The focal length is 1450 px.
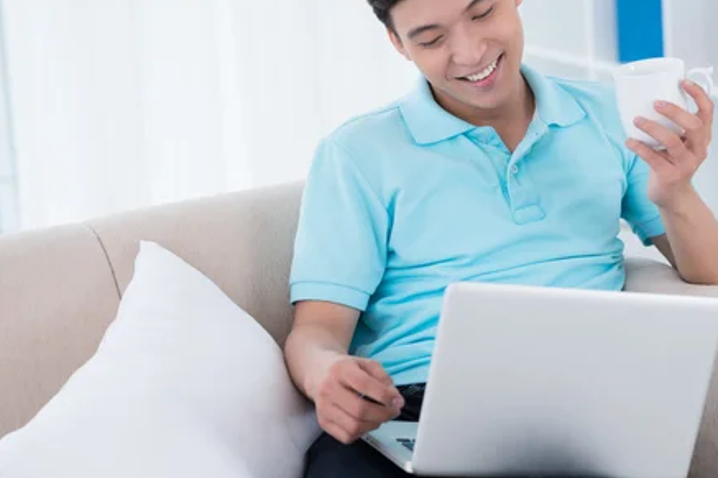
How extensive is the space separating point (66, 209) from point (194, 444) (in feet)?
6.69

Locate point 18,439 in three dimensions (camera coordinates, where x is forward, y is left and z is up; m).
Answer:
(1.59, 0.37, -0.22)

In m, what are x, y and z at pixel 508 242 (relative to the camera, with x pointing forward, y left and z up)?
(1.85, -0.19, 0.00)

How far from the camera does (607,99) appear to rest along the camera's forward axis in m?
2.00

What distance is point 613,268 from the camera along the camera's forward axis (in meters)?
1.94

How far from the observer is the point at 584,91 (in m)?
2.00

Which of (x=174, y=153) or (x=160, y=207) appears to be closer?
(x=160, y=207)

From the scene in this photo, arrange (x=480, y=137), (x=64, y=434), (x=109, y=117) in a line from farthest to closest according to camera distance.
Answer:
(x=109, y=117)
(x=480, y=137)
(x=64, y=434)

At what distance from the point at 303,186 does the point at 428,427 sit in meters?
0.65

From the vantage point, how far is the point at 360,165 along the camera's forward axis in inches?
74.1

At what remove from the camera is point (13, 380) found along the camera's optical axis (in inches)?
69.2

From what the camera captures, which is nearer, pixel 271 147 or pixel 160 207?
pixel 160 207

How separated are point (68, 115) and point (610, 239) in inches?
76.0

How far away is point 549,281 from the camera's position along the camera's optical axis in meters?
1.87

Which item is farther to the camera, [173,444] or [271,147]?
[271,147]

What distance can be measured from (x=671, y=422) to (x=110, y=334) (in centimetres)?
67

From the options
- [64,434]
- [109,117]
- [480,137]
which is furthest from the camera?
[109,117]

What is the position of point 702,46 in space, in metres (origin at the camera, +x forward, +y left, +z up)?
(3.42, -0.81, 0.46)

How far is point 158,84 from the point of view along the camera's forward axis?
369 cm

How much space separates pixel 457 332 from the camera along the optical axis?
1.40m

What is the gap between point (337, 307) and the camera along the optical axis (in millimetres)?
1832

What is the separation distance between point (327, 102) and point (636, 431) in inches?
99.7

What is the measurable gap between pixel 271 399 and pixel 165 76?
6.81 feet
